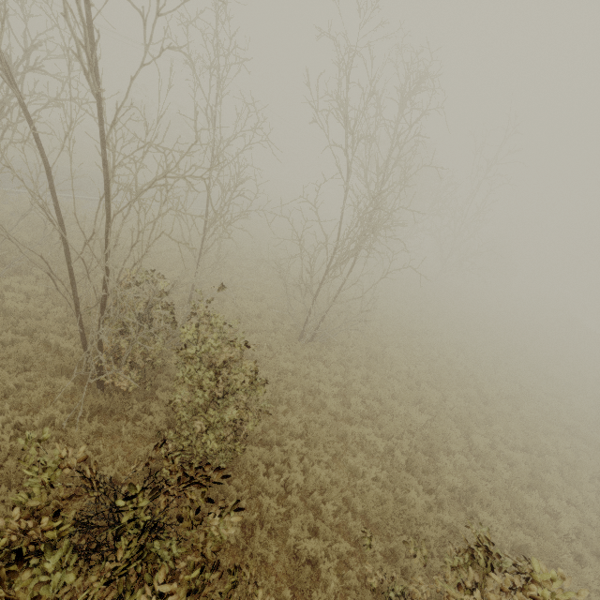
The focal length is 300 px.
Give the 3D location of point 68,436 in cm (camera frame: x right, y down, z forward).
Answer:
(-491, 290, 638)

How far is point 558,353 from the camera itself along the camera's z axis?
81.6 ft

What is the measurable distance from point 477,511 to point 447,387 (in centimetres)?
564

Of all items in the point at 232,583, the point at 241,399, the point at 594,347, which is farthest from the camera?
the point at 594,347

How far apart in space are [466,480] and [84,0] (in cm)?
1409

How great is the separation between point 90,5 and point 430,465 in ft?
43.5

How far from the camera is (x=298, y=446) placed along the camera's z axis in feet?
26.1

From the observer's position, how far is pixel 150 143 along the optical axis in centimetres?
612

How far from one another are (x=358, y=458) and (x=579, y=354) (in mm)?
29297

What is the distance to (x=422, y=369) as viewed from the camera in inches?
566

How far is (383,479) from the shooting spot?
821cm

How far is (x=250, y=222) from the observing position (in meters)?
27.5

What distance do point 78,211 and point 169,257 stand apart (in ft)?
22.2

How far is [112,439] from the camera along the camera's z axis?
7.05m

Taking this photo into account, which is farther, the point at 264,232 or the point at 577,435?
the point at 264,232

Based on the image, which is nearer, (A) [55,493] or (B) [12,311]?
(A) [55,493]

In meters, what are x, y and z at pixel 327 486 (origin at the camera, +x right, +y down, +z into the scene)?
(0.69, 4.64, 7.48)

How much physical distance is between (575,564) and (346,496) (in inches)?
251

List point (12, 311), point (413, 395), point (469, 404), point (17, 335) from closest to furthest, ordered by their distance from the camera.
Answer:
1. point (17, 335)
2. point (12, 311)
3. point (413, 395)
4. point (469, 404)

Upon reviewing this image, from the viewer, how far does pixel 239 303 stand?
13.7 m

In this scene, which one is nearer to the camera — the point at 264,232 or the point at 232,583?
the point at 232,583

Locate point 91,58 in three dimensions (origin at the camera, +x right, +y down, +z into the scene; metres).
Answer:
(-3.51, -4.06, 5.05)
